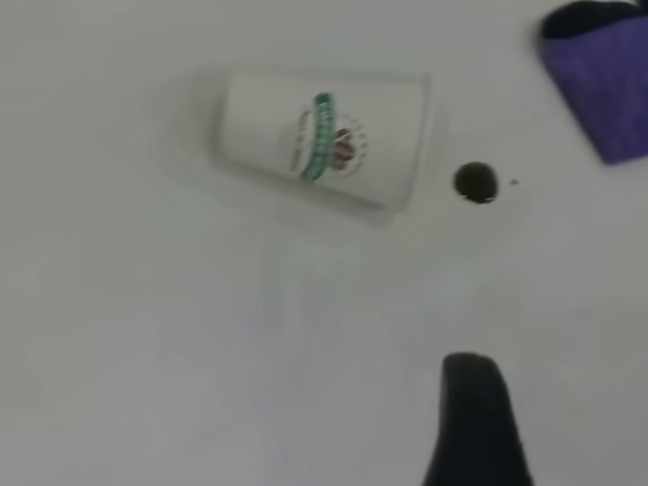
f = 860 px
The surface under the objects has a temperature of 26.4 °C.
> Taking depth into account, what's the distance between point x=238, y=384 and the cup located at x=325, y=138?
15.2 centimetres
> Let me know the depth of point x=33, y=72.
54.2 centimetres
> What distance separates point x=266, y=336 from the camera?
51.6 centimetres
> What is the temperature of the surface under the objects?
The surface is at 26.4 °C.
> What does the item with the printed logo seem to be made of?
Paper or thin card
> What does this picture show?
A white cup with a green band and a round logo lies on its side near a small dark spot, with a purple and black item at the upper right and a dark gripper finger at the bottom.
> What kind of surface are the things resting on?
A plain, pale grey-white surface
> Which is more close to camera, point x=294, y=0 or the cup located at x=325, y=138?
The cup located at x=325, y=138
